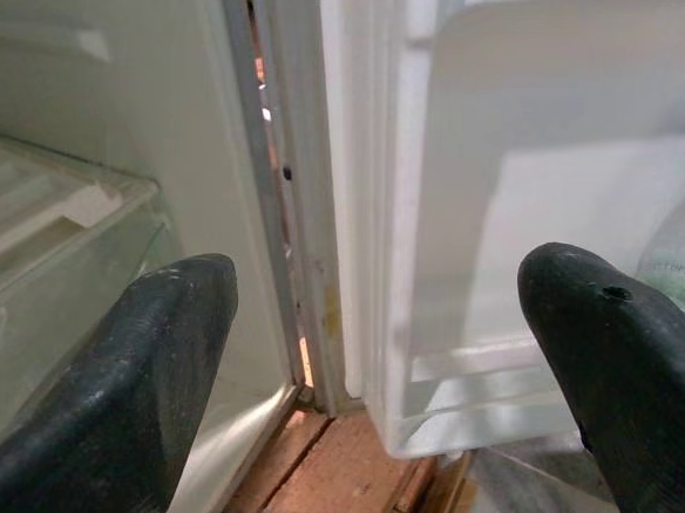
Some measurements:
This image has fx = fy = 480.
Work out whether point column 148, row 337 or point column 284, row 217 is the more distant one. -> Point column 284, row 217.
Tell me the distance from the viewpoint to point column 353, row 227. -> 29.9 cm.
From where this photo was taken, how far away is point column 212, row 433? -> 45.9 cm.
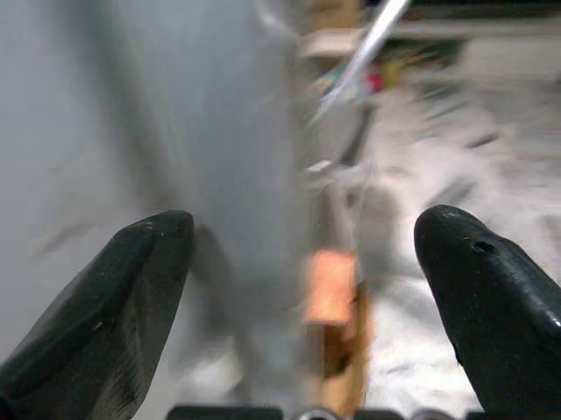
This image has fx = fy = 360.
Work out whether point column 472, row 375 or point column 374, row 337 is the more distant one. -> Point column 374, row 337.
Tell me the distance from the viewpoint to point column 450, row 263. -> 8.4 cm.
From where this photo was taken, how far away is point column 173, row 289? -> 8.7 cm.
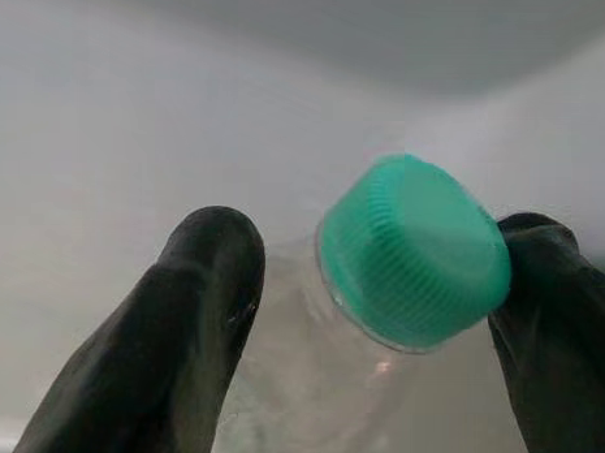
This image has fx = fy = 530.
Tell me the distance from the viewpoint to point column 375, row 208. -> 8.3 cm.
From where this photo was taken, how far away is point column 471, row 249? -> 8.2 cm.
